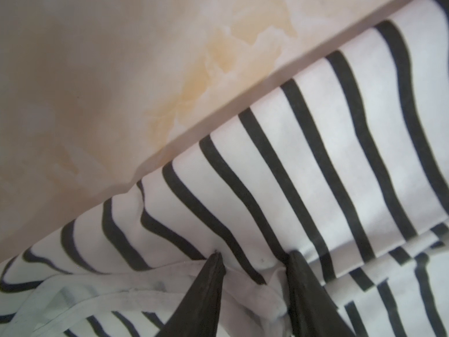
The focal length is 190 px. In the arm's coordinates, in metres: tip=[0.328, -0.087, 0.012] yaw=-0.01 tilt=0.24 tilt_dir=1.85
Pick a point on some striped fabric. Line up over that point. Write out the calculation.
Striped fabric: pixel (355, 169)
Spot straight below the gripper: (250, 269)
Error right in the picture ≈ 0.044 m
Error up in the picture ≈ 0.048 m
Picture right, in the arm's axes = (cos(yaw), sin(yaw)) = (cos(-0.01), sin(-0.01)) = (1.000, -0.010)
Picture up, in the arm's axes = (-sin(yaw), cos(yaw)) = (0.010, 1.000)
Move = error right * picture right + error up * picture up = 0.044 * (1.000, -0.010) + 0.048 * (0.010, 1.000) = (0.044, 0.048) m
New position = tip + move = (0.328, -0.087) + (0.044, 0.048) = (0.372, -0.039) m
Distance to move = sqrt(0.044^2 + 0.048^2) = 0.065 m
Lined up to begin with (within 0.02 m)? 0.065 >= 0.02, so no
